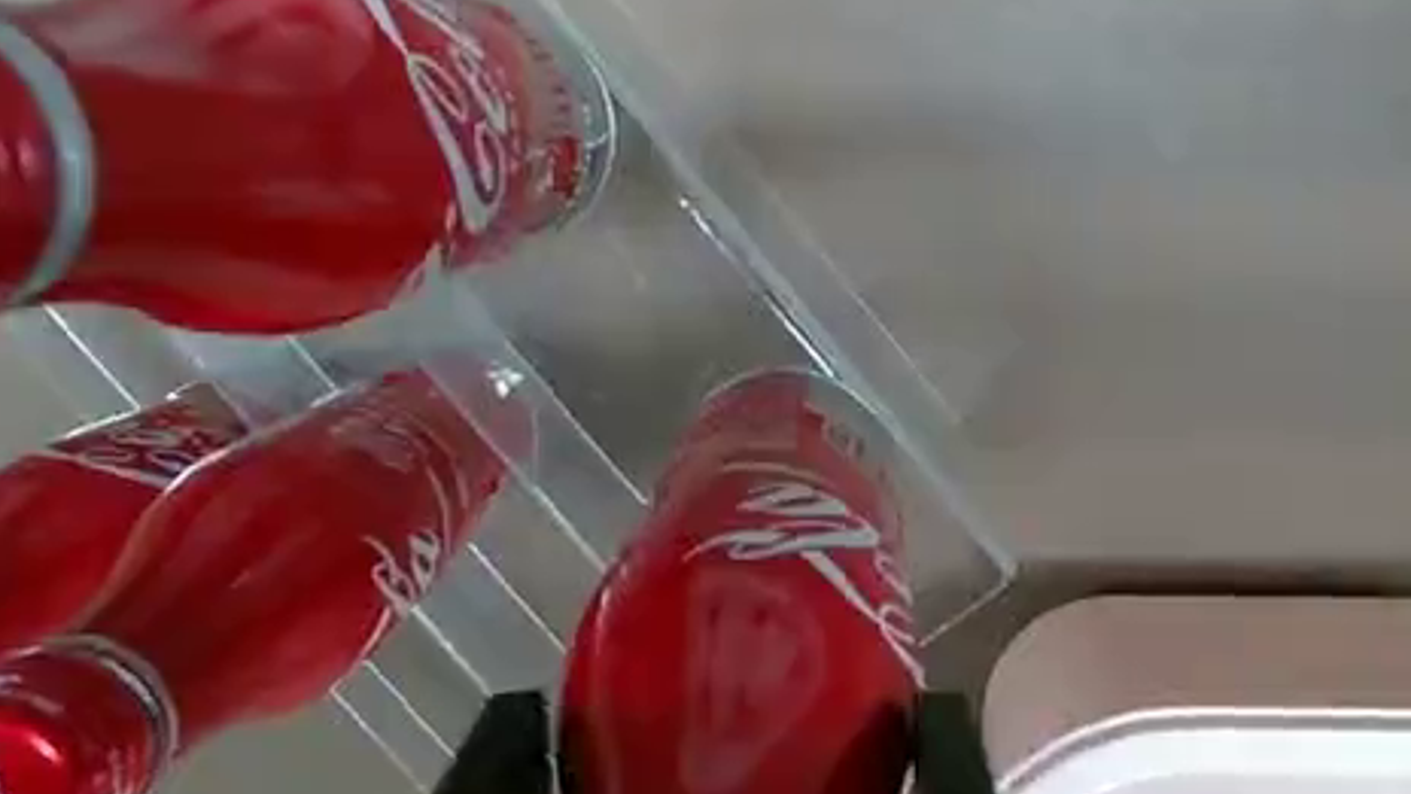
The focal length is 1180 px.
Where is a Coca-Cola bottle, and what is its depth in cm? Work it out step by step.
Location: (272, 567)
Edges: (125, 553), (276, 711)
Apparent span = sqrt((276 - 125)^2 + (711 - 553)^2) = 219 px
Actual span ≈ 3.8 cm
Distance = focal length * actual span / apparent span = 1180 * 3.8 / 219 = 20.5 cm
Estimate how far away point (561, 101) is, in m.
0.226
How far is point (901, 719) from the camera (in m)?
0.147
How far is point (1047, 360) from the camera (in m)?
0.415
